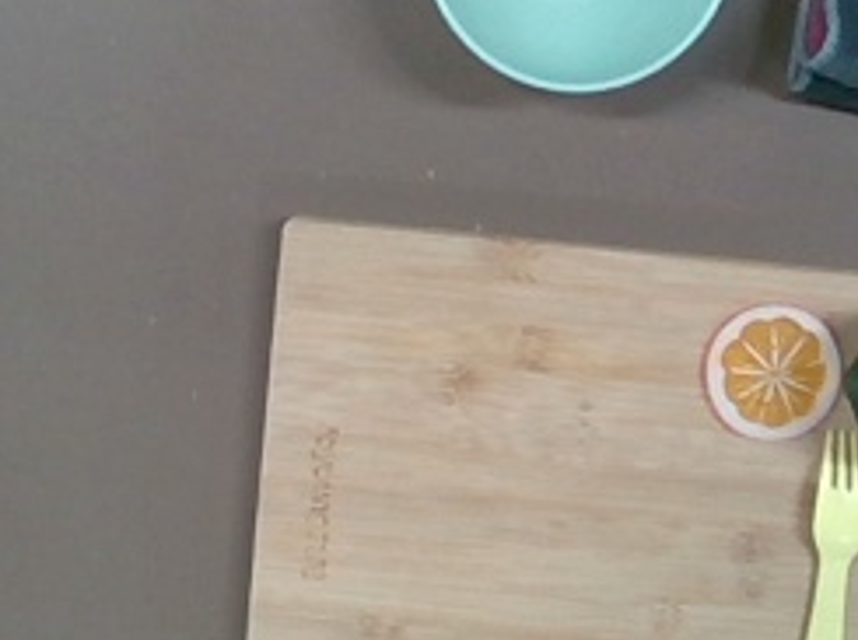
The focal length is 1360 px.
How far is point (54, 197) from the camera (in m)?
0.586
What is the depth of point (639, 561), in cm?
58.5
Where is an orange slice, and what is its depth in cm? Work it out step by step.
Location: (772, 361)
Edges: (705, 372), (838, 372)
Span in the image = 838 - 705 = 133 px
Physical span ≈ 5.6 cm
Depth = focal length × physical span / span in the image = 1360 × 5.6 / 133 = 57.3 cm
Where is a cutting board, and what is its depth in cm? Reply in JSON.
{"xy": [523, 547], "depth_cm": 58.5}
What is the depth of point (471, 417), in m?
0.579
